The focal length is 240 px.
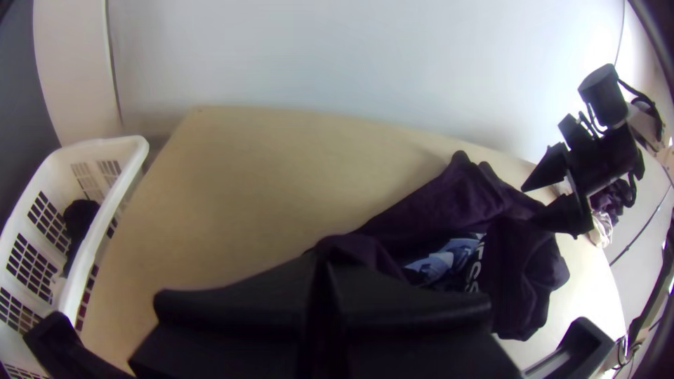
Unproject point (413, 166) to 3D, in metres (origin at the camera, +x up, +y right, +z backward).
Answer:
(0.049, 0.167, -0.406)

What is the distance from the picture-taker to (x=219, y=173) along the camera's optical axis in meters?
0.32

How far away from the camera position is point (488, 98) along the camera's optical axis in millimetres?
548

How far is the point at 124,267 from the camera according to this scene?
7.87 inches

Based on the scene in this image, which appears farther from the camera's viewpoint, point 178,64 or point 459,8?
point 178,64

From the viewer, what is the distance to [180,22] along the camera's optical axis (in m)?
0.39

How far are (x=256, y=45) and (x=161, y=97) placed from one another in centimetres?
31.1

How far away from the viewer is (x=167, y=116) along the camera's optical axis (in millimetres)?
574

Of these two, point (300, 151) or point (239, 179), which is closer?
point (239, 179)

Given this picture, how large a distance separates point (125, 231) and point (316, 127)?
0.36 m

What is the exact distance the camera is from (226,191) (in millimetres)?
303

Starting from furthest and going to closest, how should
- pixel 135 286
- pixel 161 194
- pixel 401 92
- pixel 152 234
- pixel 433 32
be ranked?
pixel 401 92
pixel 433 32
pixel 161 194
pixel 152 234
pixel 135 286

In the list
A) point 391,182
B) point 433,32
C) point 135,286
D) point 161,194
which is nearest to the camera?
point 135,286

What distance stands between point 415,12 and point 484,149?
387 millimetres

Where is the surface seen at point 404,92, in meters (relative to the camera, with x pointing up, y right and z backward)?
(0.261, 0.217, -0.555)

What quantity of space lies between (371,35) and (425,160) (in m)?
0.31

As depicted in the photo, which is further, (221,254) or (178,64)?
(178,64)

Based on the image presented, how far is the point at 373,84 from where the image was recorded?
0.54 m

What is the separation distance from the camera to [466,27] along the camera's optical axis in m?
0.41

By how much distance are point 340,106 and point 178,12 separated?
1.575ft

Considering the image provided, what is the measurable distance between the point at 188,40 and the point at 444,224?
0.64 metres

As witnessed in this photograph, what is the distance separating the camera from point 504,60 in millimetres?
454

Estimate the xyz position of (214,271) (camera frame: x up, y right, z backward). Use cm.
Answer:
(-8.1, -11.0, -22.6)
